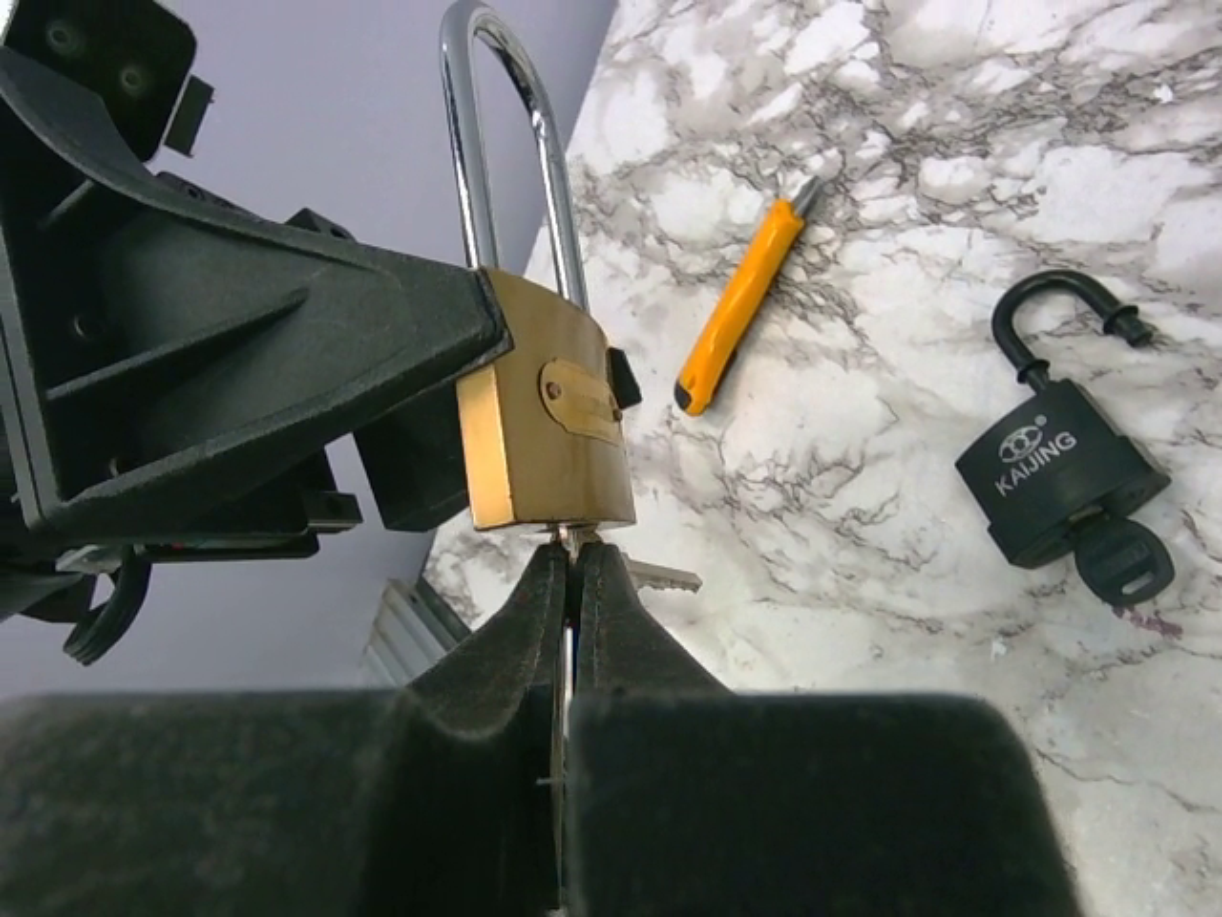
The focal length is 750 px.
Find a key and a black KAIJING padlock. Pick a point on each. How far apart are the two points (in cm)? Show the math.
Key: pixel (1121, 558), depth ≈ 24.7 cm
Black KAIJING padlock: pixel (1054, 478), depth ≈ 25.9 cm
Difference across the image ≈ 3.1 cm
Depth difference = 25.9 − 24.7 = 1.2 cm
Distance = √(difference across the image² + depth difference²) = √(3.1² + 1.2²) = 3.3 cm
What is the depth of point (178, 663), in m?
0.639
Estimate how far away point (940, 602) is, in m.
0.311
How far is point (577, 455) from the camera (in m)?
0.138
